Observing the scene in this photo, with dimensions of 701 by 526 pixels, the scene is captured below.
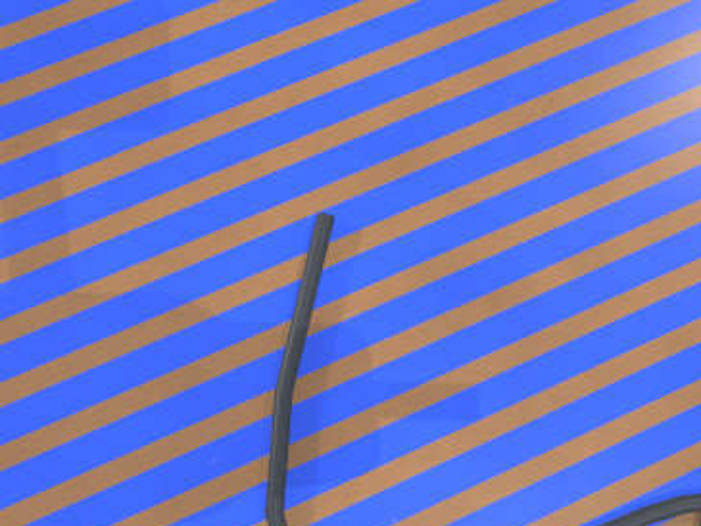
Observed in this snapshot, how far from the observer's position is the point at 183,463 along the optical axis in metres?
0.231

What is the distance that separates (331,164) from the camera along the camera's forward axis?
25.4 centimetres

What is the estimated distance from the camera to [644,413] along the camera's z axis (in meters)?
0.228

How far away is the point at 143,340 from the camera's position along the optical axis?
0.242m

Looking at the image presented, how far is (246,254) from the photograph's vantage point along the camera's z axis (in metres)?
0.247

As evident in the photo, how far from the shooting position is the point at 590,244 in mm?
243

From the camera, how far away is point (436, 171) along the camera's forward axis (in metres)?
0.252

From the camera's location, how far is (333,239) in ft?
0.812

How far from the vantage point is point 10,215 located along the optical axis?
25.4 centimetres
